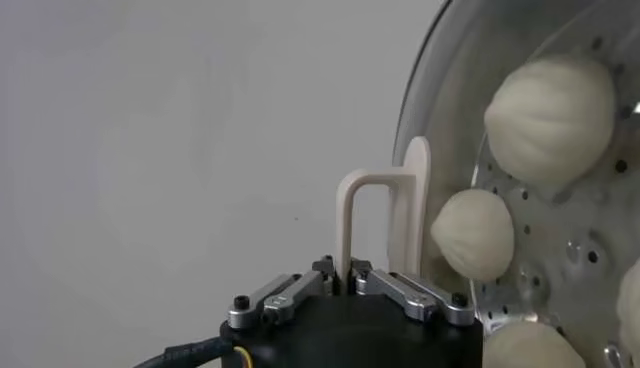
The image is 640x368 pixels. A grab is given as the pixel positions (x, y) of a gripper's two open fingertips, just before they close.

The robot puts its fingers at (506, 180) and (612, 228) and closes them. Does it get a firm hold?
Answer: No

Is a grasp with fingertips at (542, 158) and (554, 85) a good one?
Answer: No

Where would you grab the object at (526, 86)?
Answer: [[534, 193], [563, 43]]

